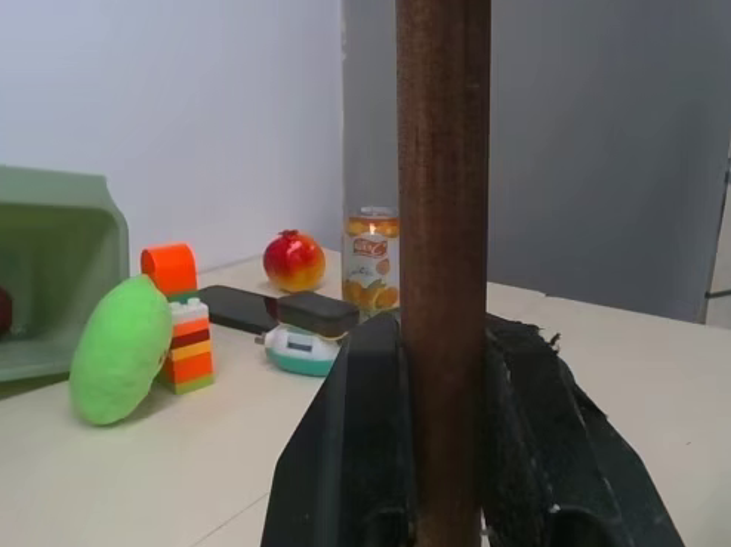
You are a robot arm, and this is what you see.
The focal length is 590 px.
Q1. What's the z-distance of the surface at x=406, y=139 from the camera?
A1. 80 mm.

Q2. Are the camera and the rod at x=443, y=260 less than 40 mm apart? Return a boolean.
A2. False

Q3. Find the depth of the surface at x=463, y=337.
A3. 80 mm.

